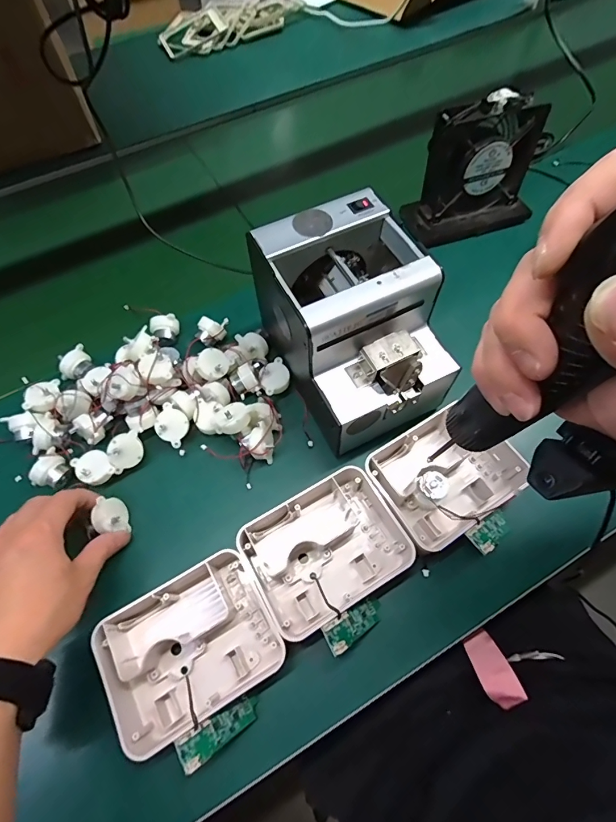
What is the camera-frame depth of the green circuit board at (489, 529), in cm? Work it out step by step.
Opposite edges: (472, 545), (505, 519)
Physical size across the view ≈ 3.6 cm
Size in pixels = sqrt((505 - 472)^2 + (545 - 519)^2) = 42 px
Focal length ≈ 410 px
Distance = focal length * physical size / size in pixels = 410 * 3.6 / 42 = 35.1 cm
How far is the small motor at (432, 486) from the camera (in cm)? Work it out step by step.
Opposite edges: (434, 470), (433, 501)
Physical size across the view ≈ 2.8 cm
Size in pixels = sqrt((434 - 433)^2 + (501 - 470)^2) = 31 px
Distance = focal length * physical size / size in pixels = 410 * 2.8 / 31 = 37.0 cm
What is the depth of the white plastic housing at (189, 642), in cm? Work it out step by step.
Opposite edges: (108, 703), (267, 608)
Physical size across the view ≈ 14.7 cm
Size in pixels = sqrt((267 - 108)^2 + (703 - 608)^2) = 185 px
Distance = focal length * physical size / size in pixels = 410 * 14.7 / 185 = 32.6 cm
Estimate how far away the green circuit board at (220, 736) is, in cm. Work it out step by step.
Opposite edges: (179, 762), (255, 704)
Physical size across the view ≈ 7.0 cm
Size in pixels = sqrt((255 - 179)^2 + (762 - 704)^2) = 96 px
Distance = focal length * physical size / size in pixels = 410 * 7.0 / 96 = 29.9 cm
